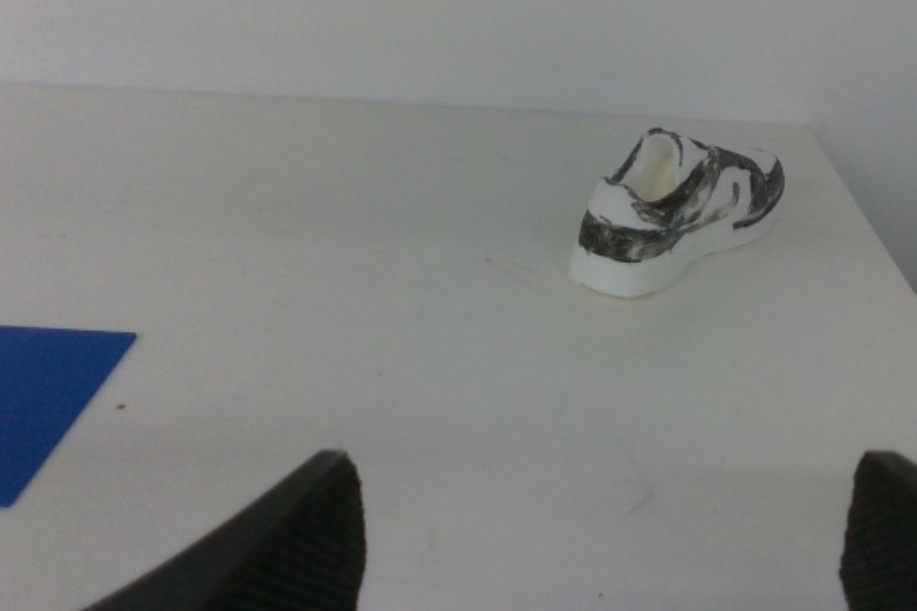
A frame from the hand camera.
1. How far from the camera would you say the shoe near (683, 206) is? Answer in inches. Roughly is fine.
17 in
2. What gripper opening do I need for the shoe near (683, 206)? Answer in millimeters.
80 mm
